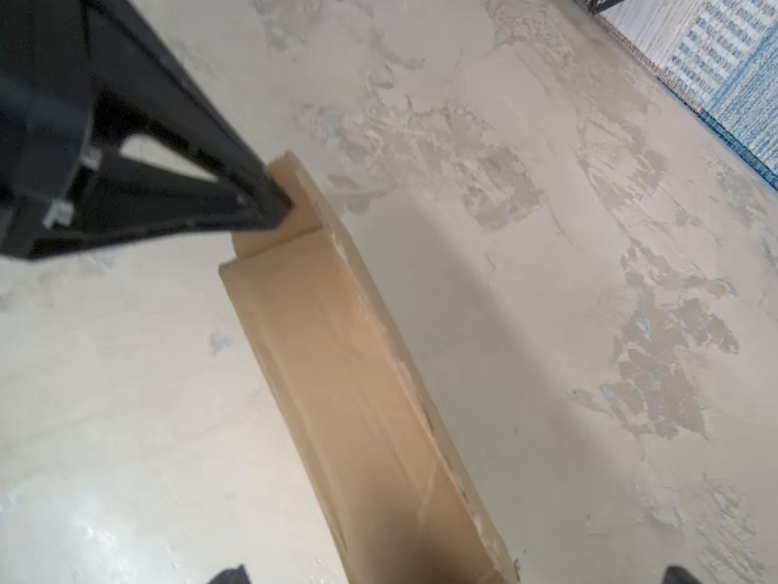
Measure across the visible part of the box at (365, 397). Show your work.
Physical span ≈ 5.1 cm
Opposite edges: (290, 435), (417, 371)
Span in pixels = sqrt((417 - 290)^2 + (435 - 371)^2) = 142 px
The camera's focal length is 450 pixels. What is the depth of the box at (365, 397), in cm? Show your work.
Distance = focal length * physical span / span in pixels = 450 * 5.1 / 142 = 16.2 cm
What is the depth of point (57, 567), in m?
0.263
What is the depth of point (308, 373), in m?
0.170
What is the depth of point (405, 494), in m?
0.156
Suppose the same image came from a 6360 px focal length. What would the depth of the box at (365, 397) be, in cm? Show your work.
Distance = focal length * physical span / span in pixels = 6360 * 5.1 / 142 = 228.4 cm
